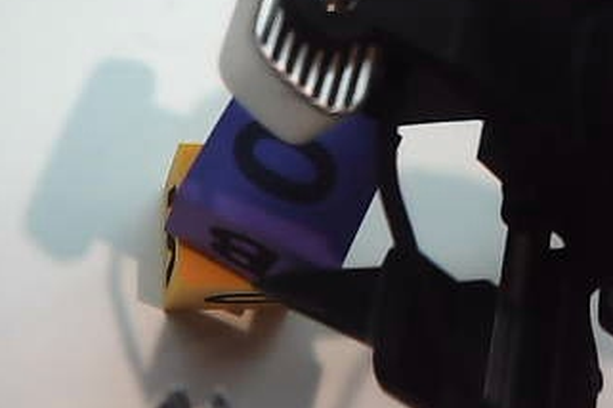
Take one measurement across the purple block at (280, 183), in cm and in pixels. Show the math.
True span ≈ 5.1 cm
Opposite edges: (204, 146), (360, 223)
Span in the image = √((360 − 204)² + (223 − 146)²) = 174 px
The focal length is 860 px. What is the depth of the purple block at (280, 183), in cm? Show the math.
Distance = focal length × true span ÷ span in the image = 860 × 5.1 ÷ 174 = 25.2 cm
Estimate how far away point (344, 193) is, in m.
0.26
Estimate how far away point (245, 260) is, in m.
0.27
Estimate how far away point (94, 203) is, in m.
0.34
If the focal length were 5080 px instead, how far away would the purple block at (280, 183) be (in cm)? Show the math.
Distance = focal length × true span ÷ span in the image = 5080 × 5.1 ÷ 174 = 148.9 cm
